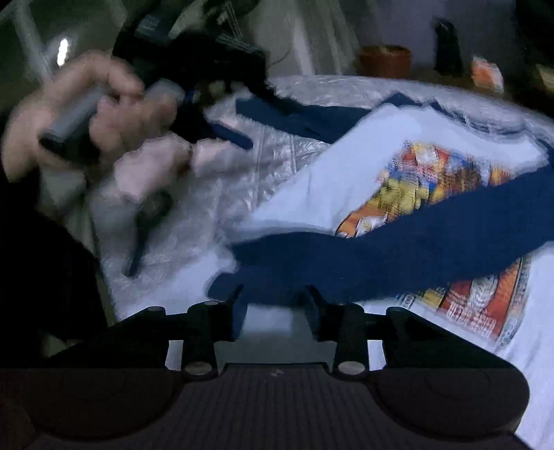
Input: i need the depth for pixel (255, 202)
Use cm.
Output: ~31.2 cm
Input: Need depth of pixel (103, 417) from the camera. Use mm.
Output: ~33 mm
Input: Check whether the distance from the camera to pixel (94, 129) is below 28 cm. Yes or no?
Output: yes
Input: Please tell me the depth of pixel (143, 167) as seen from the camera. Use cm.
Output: ~46.1 cm
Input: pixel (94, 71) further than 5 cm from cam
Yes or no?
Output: yes
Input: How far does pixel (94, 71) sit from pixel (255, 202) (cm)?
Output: ~22.9 cm
